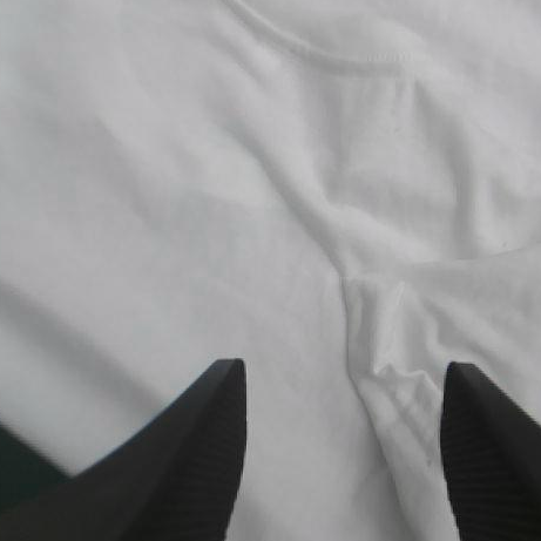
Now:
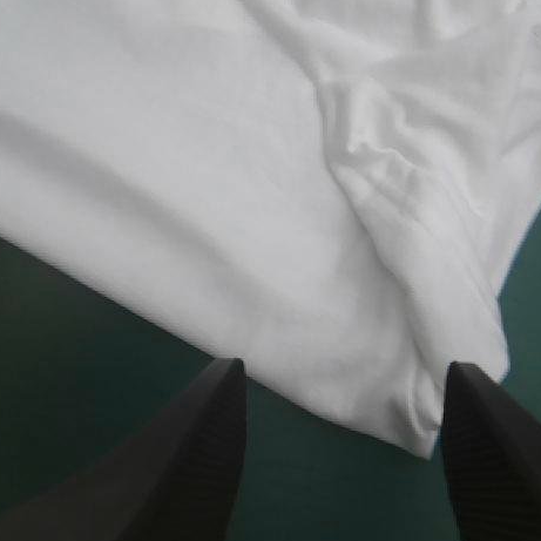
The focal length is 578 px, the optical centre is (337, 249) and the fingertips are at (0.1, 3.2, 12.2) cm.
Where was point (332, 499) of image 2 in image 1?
out of view
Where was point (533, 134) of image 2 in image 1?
out of view
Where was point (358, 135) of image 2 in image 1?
[385, 353]
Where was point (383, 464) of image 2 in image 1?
out of view
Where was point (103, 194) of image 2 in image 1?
[100, 382]
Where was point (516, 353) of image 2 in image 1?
out of view
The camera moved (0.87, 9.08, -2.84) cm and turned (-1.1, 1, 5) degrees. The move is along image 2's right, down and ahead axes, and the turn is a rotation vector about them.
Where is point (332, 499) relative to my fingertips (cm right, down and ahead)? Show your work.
Match in image 1: out of view, so can't triangulate
Estimated depth ≈ 25.8 cm
Right of the camera ≈ -0.2 cm
Down from the camera ≈ 11.0 cm
Offset = (right, down, depth) - fingertips = (-0.2, 11.0, 25.8) - (0.1, 3.2, 12.2) = (-0.3, 7.8, 13.6) cm
Between the fingers? no
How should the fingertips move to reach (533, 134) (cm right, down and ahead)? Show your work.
Match in image 1: out of view, so can't triangulate
Estimated depth ≈ 28.1 cm
Right of the camera = (x - centre x) · depth / focal length = (533 - 337) · 28.1 / 578 = 9.5 cm
Down from the camera = (y - centre y) · depth / focal length = (134 - 249) · 28.1 / 578 = -5.6 cm
Offset = (right, down, depth) - fingertips = (9.5, -5.6, 28.1) - (0.1, 3.2, 12.2) = (9.4, -8.8, 15.9) cm
Between the fingers? no
